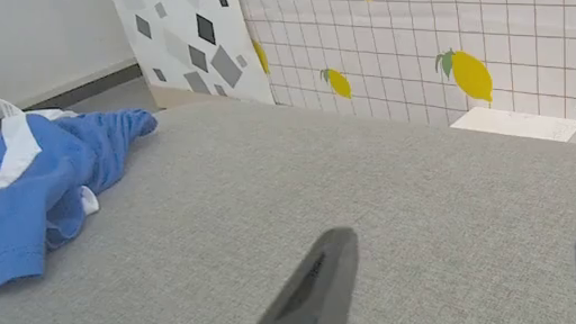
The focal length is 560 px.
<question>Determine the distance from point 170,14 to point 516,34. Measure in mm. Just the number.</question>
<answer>958</answer>
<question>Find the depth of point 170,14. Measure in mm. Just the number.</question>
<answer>1553</answer>
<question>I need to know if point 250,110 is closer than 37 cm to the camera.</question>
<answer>no</answer>
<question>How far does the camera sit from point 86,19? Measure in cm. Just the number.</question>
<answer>212.1</answer>
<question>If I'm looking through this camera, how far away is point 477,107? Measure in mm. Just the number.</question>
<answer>989</answer>
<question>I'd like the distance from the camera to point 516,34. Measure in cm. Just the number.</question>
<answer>86.6</answer>
